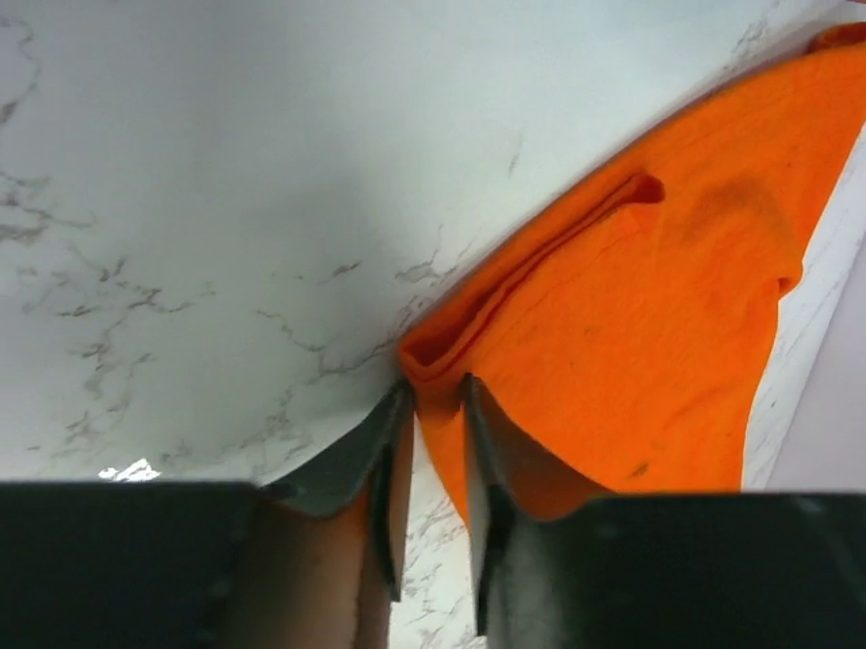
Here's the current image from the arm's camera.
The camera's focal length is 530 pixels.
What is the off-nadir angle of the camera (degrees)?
48°
